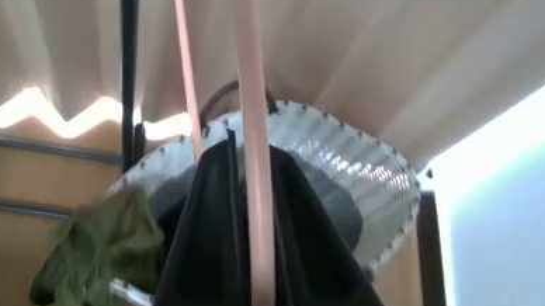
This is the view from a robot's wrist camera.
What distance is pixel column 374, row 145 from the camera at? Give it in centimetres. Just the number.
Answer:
83.7
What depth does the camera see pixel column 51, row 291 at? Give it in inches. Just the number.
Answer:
23.4
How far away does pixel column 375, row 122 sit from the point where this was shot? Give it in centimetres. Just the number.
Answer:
115.6
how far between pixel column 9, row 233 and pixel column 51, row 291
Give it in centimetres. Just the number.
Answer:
48.9
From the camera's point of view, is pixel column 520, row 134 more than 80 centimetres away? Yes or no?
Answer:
Yes.
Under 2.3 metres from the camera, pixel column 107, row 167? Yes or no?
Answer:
Yes.
